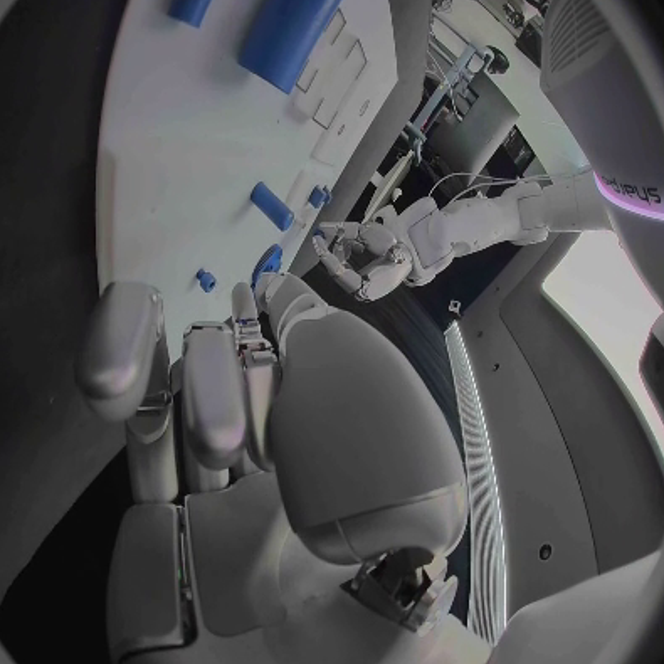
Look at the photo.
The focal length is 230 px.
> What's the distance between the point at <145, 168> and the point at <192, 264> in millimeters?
~85 millimeters
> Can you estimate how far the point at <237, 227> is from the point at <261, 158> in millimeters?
~57 millimeters
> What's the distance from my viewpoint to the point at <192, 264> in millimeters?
~153 millimeters
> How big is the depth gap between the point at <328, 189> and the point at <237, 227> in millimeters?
~161 millimeters
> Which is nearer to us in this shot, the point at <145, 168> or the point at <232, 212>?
The point at <145, 168>
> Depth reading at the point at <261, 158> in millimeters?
~157 millimeters
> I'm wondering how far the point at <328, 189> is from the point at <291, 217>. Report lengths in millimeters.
~214 millimeters
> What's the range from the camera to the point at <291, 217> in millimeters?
~172 millimeters
